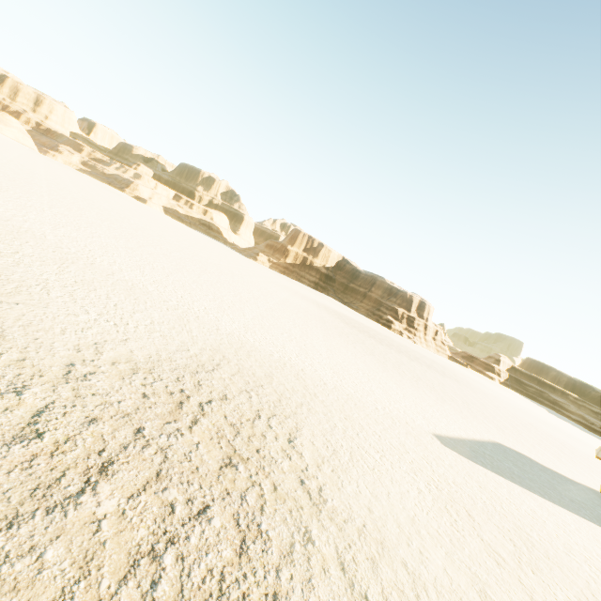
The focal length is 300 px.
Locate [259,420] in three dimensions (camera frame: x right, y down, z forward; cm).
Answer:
(-73, 213, 535)

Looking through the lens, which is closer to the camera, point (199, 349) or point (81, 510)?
point (81, 510)

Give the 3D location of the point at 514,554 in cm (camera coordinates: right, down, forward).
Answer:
(370, 439, 520)

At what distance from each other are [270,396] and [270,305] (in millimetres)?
13381

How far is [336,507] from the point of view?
414 cm

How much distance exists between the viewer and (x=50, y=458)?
2.85 m

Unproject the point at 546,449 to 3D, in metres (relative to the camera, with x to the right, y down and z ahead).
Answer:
(14.85, 9.00, 18.17)

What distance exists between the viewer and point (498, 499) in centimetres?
720

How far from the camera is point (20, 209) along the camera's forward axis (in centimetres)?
1154

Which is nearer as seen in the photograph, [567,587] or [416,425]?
[567,587]

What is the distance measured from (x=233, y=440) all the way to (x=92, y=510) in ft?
6.65

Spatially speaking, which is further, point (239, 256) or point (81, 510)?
point (239, 256)

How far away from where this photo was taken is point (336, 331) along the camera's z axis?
23.4 meters

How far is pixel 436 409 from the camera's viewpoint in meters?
13.6

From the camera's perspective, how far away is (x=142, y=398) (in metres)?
4.35

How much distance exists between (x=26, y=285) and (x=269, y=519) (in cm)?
633

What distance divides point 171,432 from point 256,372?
353cm

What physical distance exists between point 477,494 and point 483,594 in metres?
3.46

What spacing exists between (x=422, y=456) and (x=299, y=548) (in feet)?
17.4

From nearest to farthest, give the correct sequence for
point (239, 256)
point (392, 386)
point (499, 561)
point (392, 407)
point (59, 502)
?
point (59, 502), point (499, 561), point (392, 407), point (392, 386), point (239, 256)

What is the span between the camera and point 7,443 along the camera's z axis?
2.79m

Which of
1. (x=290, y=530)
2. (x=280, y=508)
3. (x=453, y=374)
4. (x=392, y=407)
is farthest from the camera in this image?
(x=453, y=374)

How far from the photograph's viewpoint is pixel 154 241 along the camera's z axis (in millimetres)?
21969
